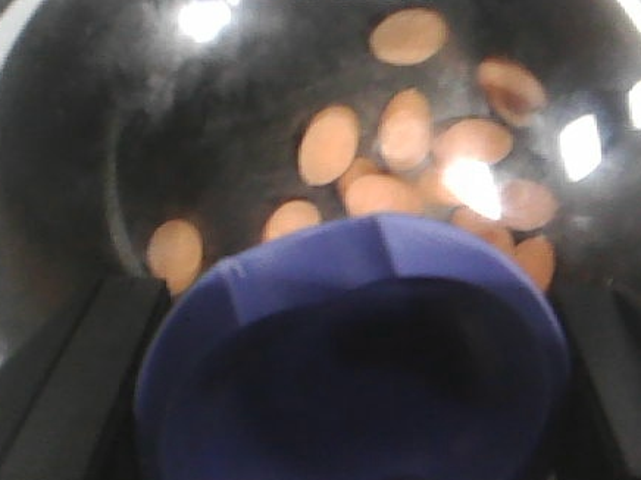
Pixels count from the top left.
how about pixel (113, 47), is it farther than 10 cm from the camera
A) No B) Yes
B)

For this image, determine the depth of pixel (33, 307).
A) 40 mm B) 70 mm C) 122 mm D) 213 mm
D)

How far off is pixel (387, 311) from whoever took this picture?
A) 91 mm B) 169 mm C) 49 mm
A)

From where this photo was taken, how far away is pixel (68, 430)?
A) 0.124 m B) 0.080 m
B)

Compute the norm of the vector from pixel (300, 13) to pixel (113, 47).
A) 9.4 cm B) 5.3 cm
B)

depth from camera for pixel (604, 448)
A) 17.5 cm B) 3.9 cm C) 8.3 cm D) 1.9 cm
C)

